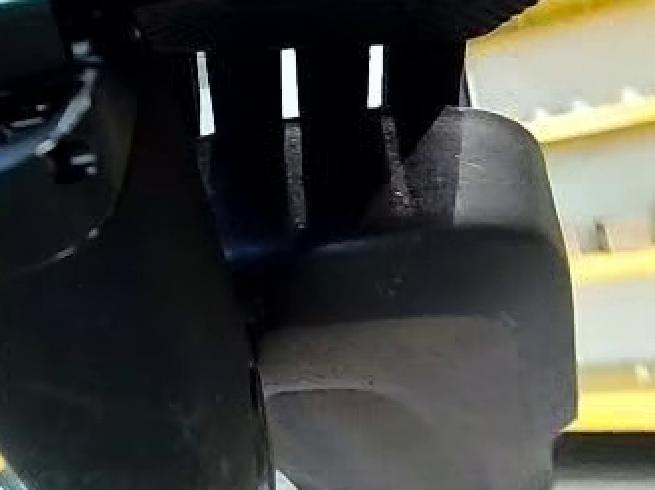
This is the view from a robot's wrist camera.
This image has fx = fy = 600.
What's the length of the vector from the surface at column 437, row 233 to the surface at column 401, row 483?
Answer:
about 5.3 centimetres
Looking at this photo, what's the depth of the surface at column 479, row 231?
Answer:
about 9.3 centimetres
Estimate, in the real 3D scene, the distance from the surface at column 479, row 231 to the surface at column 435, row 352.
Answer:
about 2.1 centimetres
